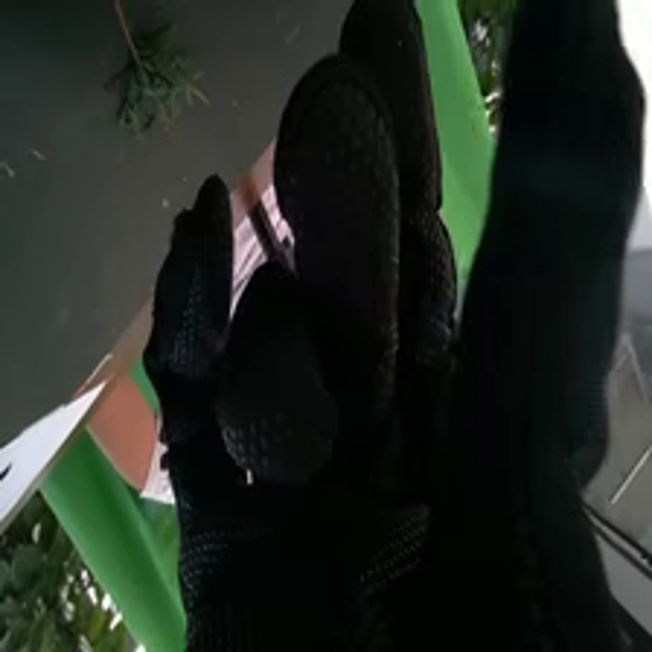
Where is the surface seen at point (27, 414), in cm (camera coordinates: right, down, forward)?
(-20.8, 3.6, 22.6)

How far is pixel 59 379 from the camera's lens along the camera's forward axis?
0.767ft

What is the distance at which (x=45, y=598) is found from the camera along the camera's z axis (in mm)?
2259

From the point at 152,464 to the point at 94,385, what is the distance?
1.104 feet

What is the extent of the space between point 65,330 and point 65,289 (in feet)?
0.10

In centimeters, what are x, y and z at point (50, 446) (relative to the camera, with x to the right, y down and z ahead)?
(-26.6, 6.6, 31.1)

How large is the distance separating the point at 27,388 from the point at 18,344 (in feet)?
0.14

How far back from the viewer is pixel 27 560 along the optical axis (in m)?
2.21

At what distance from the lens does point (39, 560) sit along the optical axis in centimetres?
224.9

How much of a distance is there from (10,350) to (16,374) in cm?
2.1

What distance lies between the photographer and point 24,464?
0.28m

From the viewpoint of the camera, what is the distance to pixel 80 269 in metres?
0.18

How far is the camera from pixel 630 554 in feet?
10.39

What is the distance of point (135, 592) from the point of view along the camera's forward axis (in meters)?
1.46

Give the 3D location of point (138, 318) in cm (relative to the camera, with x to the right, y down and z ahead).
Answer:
(-17.1, -0.2, 29.2)

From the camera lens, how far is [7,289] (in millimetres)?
147
